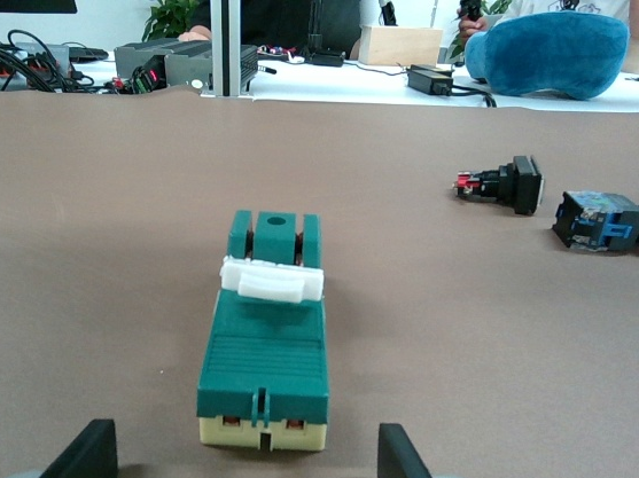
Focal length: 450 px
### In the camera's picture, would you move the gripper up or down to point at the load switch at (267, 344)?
up

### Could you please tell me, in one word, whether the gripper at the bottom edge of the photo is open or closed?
Open

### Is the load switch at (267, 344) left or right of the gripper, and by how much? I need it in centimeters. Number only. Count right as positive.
0.8

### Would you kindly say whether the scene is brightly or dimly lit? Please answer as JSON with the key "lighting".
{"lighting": "bright"}

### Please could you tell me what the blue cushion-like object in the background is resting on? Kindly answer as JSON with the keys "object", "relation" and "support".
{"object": "blue cushion-like object", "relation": "on", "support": "white table"}

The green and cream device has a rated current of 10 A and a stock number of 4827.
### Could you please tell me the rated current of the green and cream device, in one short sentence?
The green and cream device has a rated current of 10 A.

